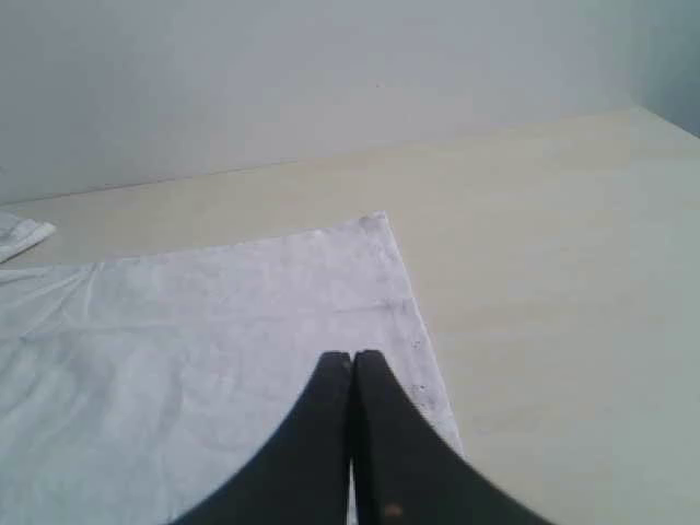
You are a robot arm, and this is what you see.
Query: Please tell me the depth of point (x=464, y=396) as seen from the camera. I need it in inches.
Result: 13 in.
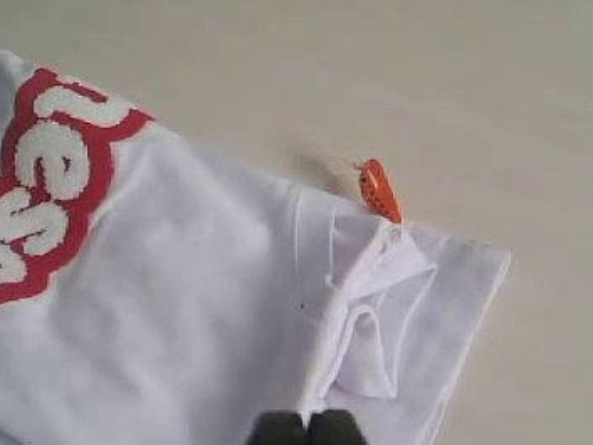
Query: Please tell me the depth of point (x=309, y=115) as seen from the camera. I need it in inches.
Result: 19 in.
